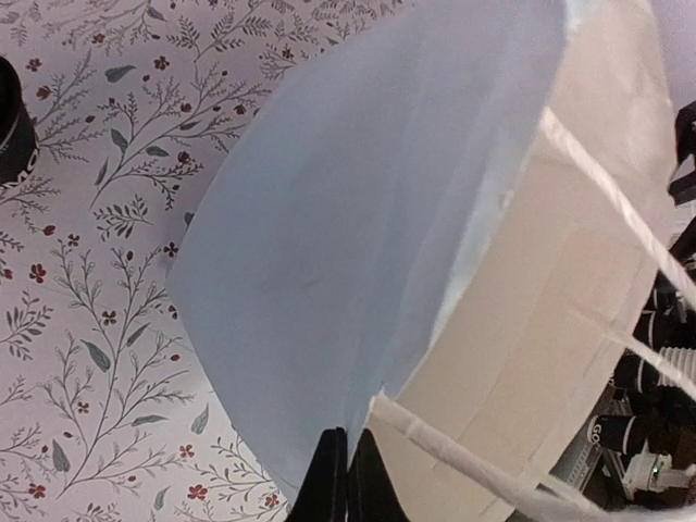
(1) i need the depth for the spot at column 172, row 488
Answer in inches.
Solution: 10.9 inches
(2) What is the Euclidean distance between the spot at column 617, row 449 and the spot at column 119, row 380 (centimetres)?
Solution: 82.6 centimetres
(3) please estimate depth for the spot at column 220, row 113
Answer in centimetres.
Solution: 33.8 centimetres
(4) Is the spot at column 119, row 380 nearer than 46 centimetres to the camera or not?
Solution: yep
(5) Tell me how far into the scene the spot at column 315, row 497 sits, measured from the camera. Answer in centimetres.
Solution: 6.1 centimetres
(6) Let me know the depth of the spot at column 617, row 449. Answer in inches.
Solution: 20.7 inches
